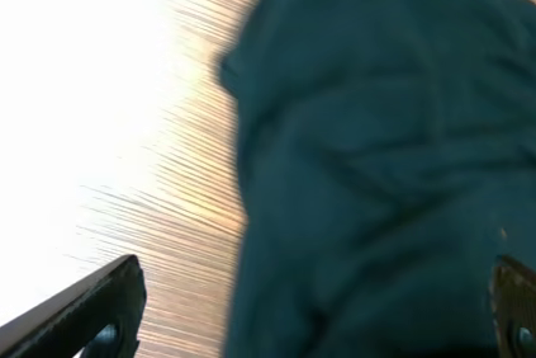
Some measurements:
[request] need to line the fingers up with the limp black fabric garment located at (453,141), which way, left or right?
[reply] Right for the limp black fabric garment located at (453,141).
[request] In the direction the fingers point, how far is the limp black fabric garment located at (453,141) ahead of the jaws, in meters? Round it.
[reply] 0.17 m forward.
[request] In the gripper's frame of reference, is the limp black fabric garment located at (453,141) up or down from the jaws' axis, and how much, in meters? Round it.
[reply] For the arm to point straight at the limp black fabric garment located at (453,141), its up/down shift in the tool frame is 0.06 m down.
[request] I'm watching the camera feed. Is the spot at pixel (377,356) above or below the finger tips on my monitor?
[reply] The spot at pixel (377,356) appears below the finger tips in the photo.
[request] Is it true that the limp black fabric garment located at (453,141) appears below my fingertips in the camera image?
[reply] No.
